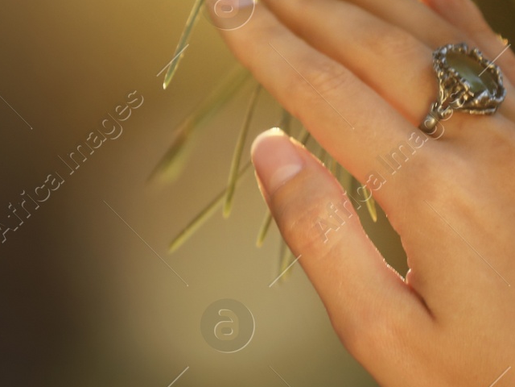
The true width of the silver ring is 2.2 cm.
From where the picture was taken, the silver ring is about 19.9 cm away.
